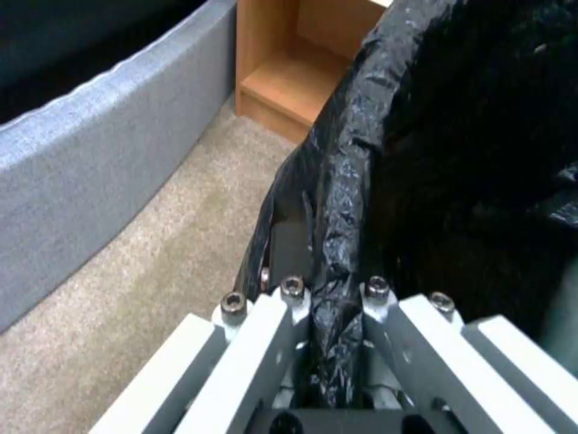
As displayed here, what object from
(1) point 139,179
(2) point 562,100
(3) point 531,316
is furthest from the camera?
(1) point 139,179

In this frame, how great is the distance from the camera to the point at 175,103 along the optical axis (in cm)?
52.2

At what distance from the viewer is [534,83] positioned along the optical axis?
0.568 ft

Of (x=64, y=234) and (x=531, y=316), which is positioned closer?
(x=531, y=316)

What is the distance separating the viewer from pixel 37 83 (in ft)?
1.238

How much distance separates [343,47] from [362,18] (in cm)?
7.4

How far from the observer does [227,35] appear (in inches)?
24.86

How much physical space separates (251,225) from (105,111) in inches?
10.58

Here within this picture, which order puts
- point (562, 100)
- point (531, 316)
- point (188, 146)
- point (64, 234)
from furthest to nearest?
point (188, 146) → point (64, 234) → point (531, 316) → point (562, 100)

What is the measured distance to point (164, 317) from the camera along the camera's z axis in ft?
1.436

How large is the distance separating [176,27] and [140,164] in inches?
7.68

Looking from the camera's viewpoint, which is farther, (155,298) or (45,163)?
(155,298)

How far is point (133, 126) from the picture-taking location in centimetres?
44.4

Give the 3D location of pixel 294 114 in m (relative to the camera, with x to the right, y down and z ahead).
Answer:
(0.015, -0.170, 0.661)

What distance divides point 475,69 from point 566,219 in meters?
0.099

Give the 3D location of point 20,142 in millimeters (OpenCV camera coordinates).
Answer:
(-303, -62, 330)

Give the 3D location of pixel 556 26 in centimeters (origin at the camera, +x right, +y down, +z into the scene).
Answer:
(14.3, -7.5, 15.4)

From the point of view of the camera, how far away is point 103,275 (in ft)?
1.484

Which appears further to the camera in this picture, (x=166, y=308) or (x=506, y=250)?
(x=166, y=308)

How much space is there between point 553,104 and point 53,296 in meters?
0.575

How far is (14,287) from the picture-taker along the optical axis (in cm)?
37.3

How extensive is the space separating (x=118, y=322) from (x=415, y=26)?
0.456 metres

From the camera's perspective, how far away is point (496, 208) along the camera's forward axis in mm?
216
